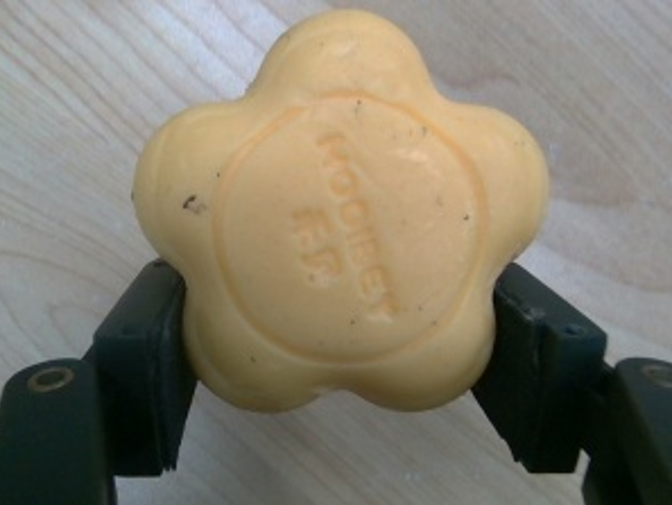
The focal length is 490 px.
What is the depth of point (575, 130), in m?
0.13
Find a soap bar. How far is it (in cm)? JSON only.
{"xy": [342, 193], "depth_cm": 6.6}
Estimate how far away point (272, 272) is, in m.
0.07
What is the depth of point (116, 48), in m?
0.13
